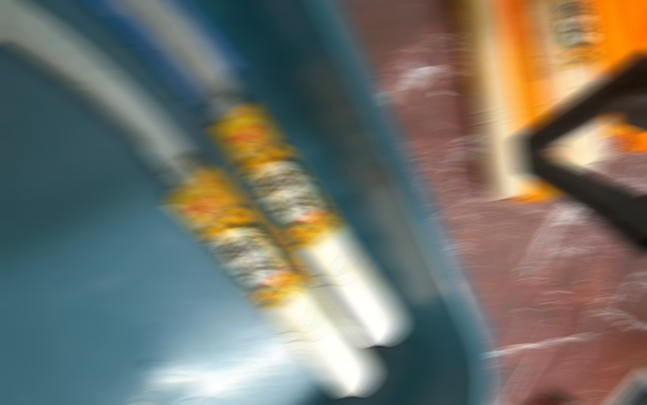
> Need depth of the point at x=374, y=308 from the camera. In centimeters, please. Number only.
19.9
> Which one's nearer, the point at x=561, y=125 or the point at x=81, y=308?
point at x=561, y=125
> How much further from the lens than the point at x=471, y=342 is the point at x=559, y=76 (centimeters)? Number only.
7.3
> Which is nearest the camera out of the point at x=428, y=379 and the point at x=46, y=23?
point at x=46, y=23
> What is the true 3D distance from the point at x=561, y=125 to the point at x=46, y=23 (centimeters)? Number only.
18.4
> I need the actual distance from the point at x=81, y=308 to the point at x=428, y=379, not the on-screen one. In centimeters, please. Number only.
16.3
